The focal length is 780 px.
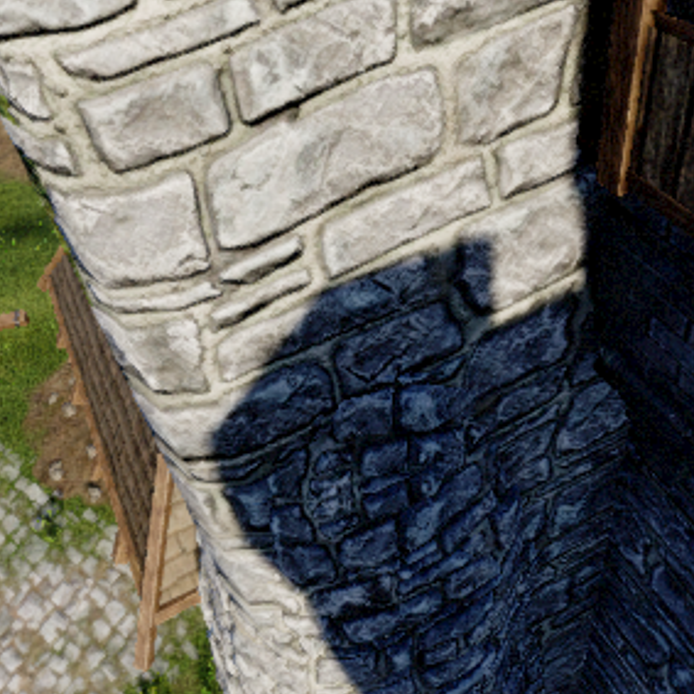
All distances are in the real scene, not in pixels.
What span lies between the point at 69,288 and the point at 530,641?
7.16m

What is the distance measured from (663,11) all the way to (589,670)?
344 inches

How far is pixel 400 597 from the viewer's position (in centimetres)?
601

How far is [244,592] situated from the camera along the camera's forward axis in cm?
581

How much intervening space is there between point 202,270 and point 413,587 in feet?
11.0

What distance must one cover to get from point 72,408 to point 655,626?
37.7ft

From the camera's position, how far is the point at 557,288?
16.0 ft

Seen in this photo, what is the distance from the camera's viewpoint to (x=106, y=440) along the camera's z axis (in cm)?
974

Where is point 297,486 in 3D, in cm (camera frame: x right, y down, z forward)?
(-33, 77, 489)

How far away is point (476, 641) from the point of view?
23.2ft

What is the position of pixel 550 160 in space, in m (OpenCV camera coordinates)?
(1.01, -0.97, 4.05)

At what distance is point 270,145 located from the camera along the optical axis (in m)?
3.13

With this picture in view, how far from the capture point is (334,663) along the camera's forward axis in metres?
6.43

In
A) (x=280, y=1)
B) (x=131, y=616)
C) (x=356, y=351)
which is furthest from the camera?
(x=131, y=616)

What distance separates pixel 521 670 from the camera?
29.3ft

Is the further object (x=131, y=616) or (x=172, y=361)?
(x=131, y=616)

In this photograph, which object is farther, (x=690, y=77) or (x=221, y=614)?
(x=221, y=614)

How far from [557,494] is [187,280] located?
172 inches

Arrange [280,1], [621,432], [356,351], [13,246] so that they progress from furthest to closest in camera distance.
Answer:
[13,246]
[621,432]
[356,351]
[280,1]

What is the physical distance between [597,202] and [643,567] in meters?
4.25

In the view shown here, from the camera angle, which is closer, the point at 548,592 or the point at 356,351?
the point at 356,351

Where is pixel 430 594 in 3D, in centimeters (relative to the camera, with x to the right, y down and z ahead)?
(52, 166, 616)

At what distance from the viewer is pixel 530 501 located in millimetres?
6722
